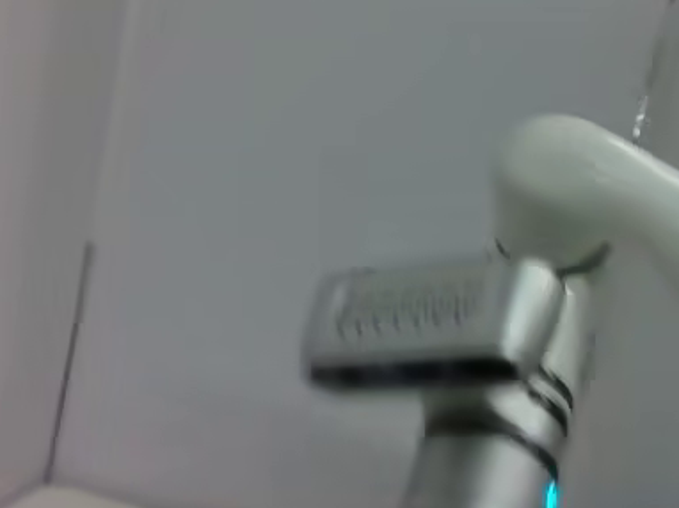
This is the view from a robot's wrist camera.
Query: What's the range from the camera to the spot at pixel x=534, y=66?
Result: It's roughly 78.6 cm from the lens.
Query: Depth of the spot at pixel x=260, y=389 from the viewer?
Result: I'd estimate 86.0 cm.
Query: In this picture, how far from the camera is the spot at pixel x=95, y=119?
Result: I'd say 82.0 cm.
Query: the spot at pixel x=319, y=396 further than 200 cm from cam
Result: No
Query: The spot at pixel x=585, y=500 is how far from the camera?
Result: 86.7 cm or so.
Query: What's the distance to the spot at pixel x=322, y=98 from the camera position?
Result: That's 81.2 cm.
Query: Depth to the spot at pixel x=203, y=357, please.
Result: It's 86.3 cm away.
